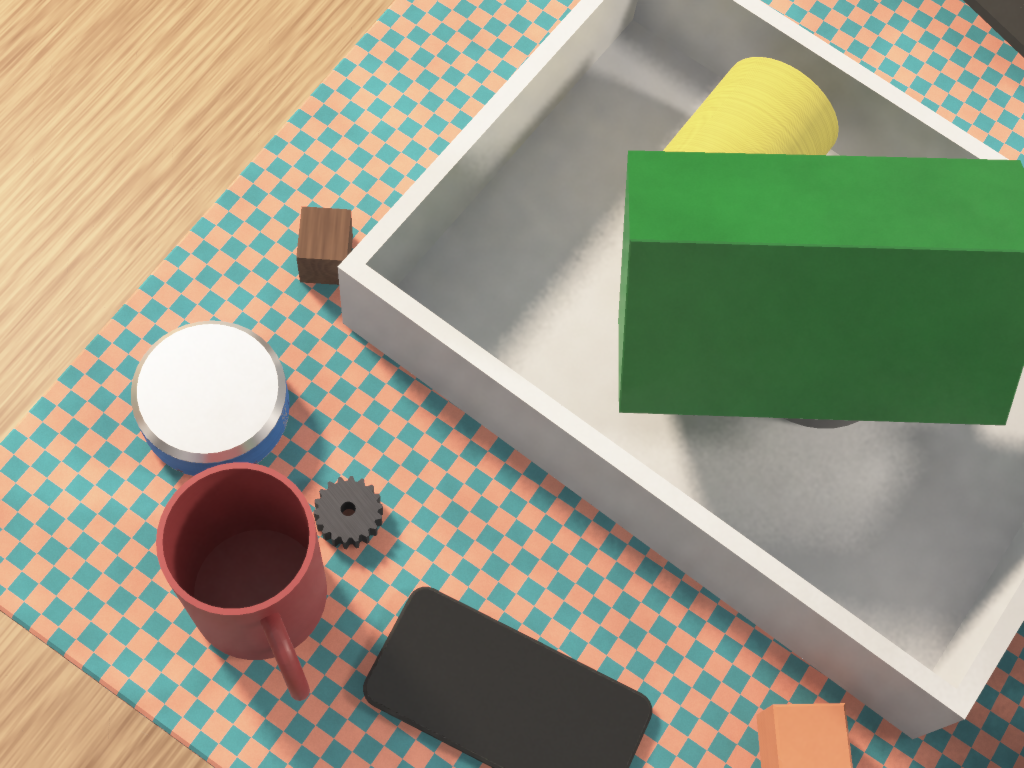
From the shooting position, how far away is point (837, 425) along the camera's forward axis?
0.813 metres

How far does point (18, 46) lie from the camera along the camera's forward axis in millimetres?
1645

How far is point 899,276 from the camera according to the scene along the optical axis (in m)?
0.661

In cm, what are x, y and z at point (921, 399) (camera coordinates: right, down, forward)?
(21.1, 0.8, 71.0)

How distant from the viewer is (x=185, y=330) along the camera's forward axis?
0.774m

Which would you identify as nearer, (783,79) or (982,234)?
(982,234)

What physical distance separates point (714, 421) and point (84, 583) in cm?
36.8

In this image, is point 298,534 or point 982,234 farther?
point 298,534

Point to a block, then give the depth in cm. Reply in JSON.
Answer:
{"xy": [323, 243], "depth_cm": 80.3}

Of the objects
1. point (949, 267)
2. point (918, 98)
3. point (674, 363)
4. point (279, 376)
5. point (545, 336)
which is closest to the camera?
point (949, 267)

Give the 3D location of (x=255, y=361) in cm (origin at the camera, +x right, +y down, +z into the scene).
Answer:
(-14.3, -1.3, 77.0)

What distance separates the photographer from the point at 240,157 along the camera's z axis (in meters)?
1.612

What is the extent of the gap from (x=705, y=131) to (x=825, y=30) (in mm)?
195

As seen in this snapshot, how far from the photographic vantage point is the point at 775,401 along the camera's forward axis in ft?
2.351

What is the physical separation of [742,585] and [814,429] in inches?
4.94

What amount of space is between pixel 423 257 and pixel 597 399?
0.451ft

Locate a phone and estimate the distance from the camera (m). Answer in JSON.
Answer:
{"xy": [501, 691], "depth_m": 0.739}

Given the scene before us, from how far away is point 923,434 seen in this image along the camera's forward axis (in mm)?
820

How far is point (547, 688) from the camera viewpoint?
74.2cm
